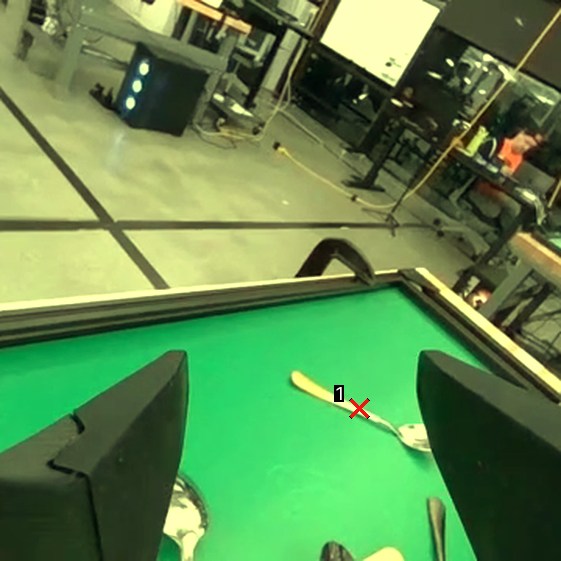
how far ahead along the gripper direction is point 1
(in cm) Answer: 31.6cm
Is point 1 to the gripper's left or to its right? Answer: right
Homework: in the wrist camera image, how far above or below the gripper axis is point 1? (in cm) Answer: down by 22.0cm
